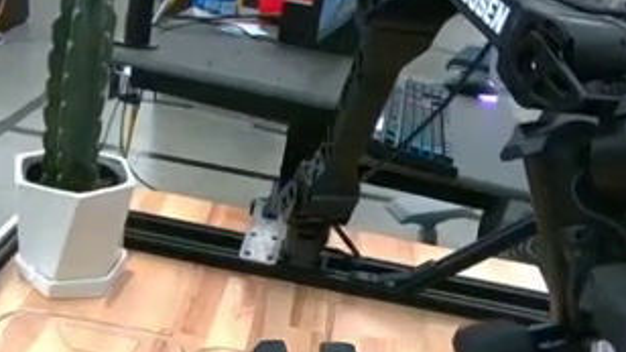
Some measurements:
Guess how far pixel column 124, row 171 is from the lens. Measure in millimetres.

786mm

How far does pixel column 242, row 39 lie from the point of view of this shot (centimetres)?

144.4cm

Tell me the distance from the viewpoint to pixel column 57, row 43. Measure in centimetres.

68.7cm

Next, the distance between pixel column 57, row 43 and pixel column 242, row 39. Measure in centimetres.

77.9cm

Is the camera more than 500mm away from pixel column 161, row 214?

Yes

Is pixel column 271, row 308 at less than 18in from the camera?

No

